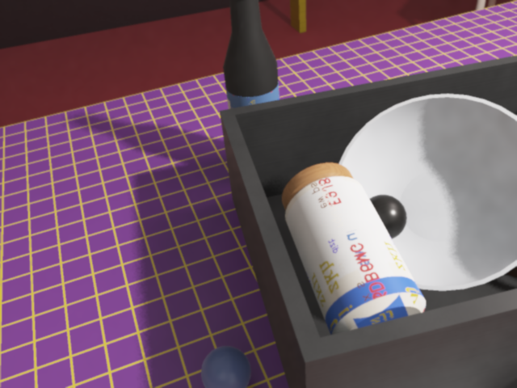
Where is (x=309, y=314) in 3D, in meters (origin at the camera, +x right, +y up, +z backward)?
(0.032, -0.076, -0.321)

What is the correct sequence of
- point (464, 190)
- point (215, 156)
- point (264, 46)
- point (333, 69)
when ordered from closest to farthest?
point (464, 190)
point (264, 46)
point (215, 156)
point (333, 69)

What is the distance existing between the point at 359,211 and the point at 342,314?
0.077 meters

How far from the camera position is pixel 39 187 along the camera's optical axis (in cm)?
64.8

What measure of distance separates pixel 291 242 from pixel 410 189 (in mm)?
137

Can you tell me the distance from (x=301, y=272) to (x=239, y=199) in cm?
9.5

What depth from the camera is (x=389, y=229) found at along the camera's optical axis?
418mm

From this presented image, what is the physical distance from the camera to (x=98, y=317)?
0.482m

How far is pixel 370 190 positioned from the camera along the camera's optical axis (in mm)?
466

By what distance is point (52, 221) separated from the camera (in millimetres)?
595

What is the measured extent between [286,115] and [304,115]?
0.020 m

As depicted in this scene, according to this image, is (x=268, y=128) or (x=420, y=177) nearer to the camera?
(x=420, y=177)

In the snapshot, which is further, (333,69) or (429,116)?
(333,69)

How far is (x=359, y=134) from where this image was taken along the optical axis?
1.474ft

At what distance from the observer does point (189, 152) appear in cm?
68.1

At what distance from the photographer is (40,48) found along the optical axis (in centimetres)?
264.1

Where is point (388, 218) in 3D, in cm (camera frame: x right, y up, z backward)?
(10.7, -2.0, -41.6)
